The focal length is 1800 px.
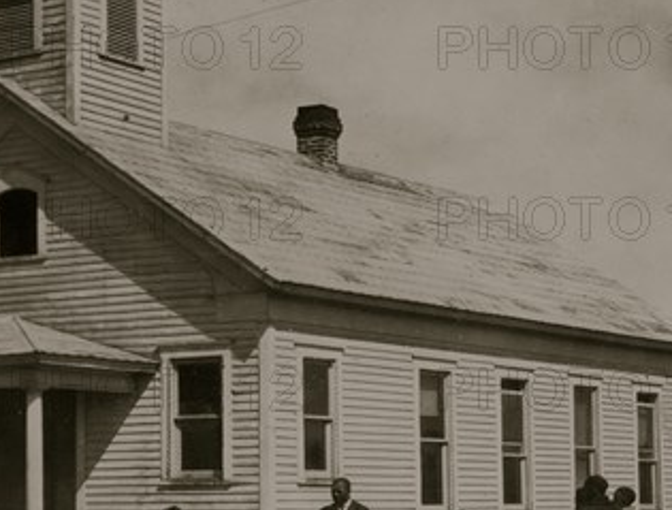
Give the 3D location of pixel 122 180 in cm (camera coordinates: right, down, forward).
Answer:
(-263, -92, 2219)

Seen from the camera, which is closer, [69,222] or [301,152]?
[69,222]

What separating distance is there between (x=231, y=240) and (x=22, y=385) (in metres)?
3.02

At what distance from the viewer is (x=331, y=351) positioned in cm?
2237

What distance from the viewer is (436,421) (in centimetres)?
2481

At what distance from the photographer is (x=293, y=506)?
843 inches

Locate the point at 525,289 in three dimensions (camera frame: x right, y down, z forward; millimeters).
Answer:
(2942, 535, 28253)

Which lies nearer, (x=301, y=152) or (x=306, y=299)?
(x=306, y=299)

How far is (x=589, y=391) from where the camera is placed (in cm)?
2872

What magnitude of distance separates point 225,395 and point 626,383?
402 inches

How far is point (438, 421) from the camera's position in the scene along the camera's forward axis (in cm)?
2483

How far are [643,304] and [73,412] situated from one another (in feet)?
42.5

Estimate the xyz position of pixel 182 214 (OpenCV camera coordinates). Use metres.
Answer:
(-1.83, -0.49, 21.50)

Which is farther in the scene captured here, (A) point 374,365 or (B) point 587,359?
(B) point 587,359

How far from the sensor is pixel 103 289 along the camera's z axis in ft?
73.9

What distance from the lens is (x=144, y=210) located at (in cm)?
2216

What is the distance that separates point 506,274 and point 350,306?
6.20 meters

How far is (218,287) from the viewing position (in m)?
21.6

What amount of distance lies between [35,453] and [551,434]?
9.66 metres

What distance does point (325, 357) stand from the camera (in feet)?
72.9

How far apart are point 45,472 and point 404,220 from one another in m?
7.58
